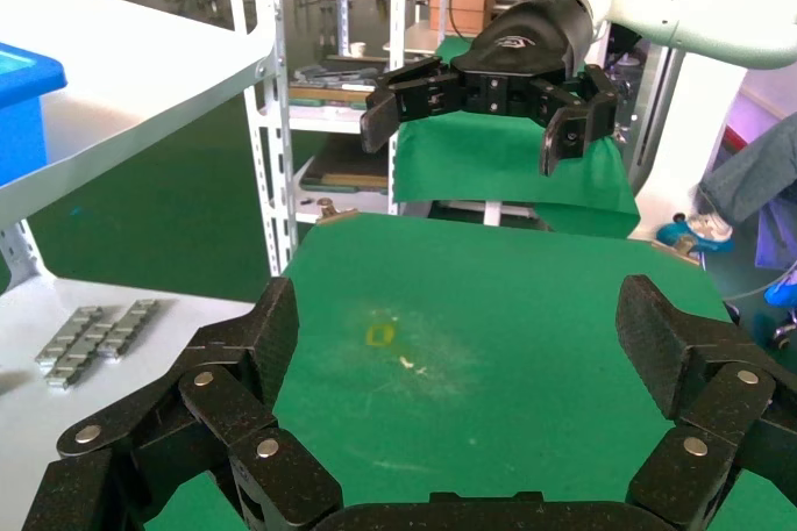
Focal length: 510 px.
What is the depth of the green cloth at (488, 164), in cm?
136.6
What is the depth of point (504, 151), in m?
1.34
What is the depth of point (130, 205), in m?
2.39
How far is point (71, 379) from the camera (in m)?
0.65
